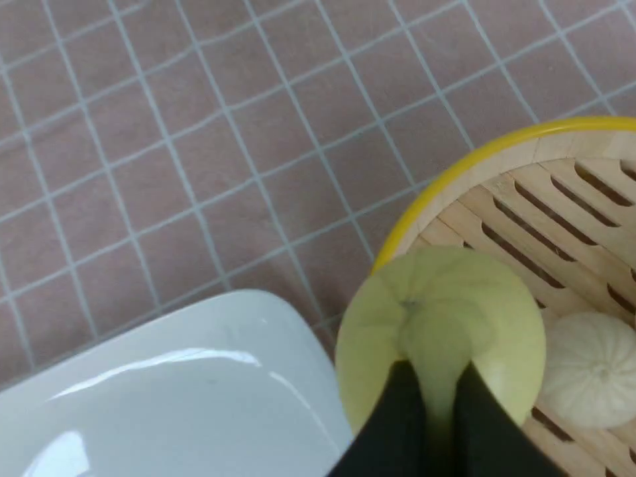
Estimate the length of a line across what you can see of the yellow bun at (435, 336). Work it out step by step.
Actual size ≈ 4.4 cm
Edge pixels: (337, 342), (544, 331)
Apparent size = √((544 - 337)² + (342 - 331)²) = 207 px
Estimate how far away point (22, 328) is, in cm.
34.7
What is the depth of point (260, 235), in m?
0.348
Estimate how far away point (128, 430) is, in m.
0.324
